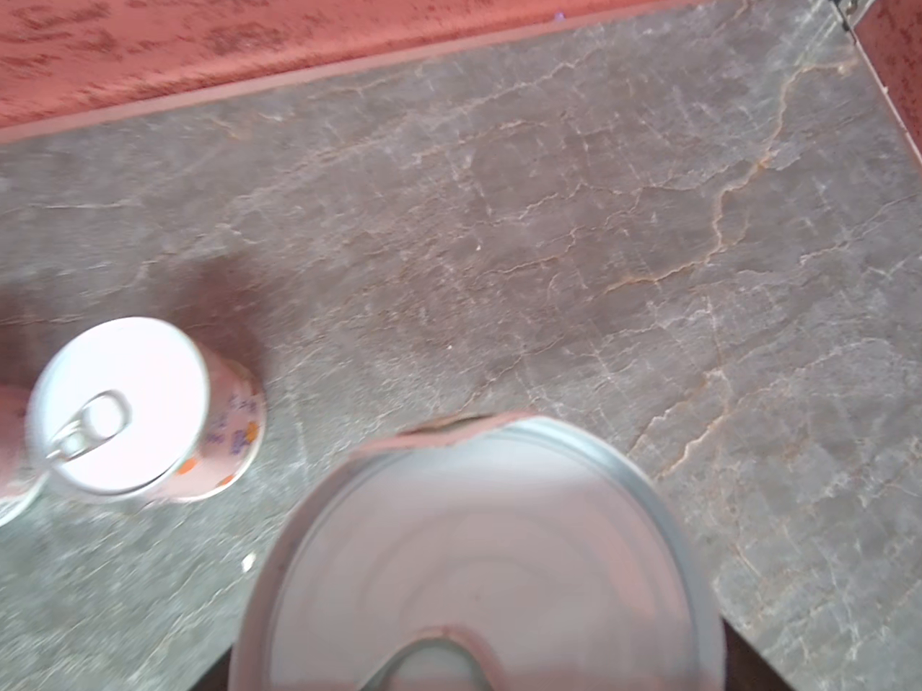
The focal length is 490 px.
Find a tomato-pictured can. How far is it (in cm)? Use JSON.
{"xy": [148, 414], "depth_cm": 21.2}
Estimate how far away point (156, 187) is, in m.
0.311
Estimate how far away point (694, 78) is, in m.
0.336
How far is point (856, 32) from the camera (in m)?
0.408
